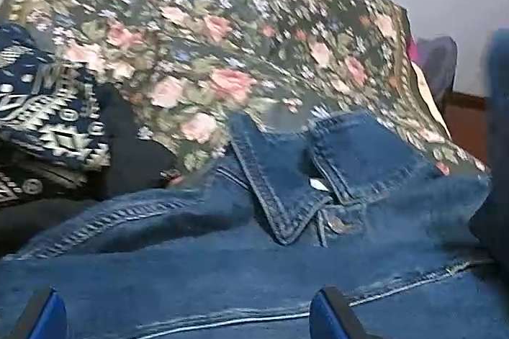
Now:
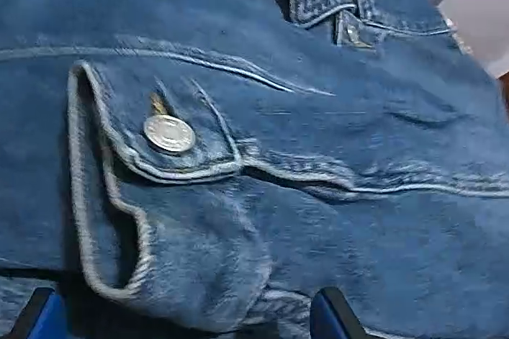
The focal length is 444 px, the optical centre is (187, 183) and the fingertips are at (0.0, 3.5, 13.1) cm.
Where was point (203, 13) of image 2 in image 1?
[198, 276]
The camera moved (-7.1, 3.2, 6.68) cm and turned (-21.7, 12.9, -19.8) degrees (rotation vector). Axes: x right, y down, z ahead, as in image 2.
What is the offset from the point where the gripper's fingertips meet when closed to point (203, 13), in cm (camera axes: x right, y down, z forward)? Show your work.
Match in image 1: (198, 276)
Lens distortion: small
Without the rotation = (198, 276) rotated by (21.7, -12.9, 19.8) degrees = (94, 89)
Disparity in x = 94 - 203 = -109 px
Pixels from centre = 94 - 187 = -93 px
Depth = (focal length · move right - pixels from centre · move ahead) / disparity = (444 · (-7.1) - (-93) · 6.68) / (-109) = (-3152.4 - (-621.24)) / (-109) = -2531.16 / (-109) = 23.2 cm
Right of the camera ≈ 0.9 cm
Down from the camera ≈ -9.4 cm
From the fingertips = (right, down, depth) - fingertips = (0.9, -9.4, 23.2) - (0.0, 3.5, 13.1) = (0.9, -12.9, 10.1) cm
If I closed now, would that point be between the fingertips? no
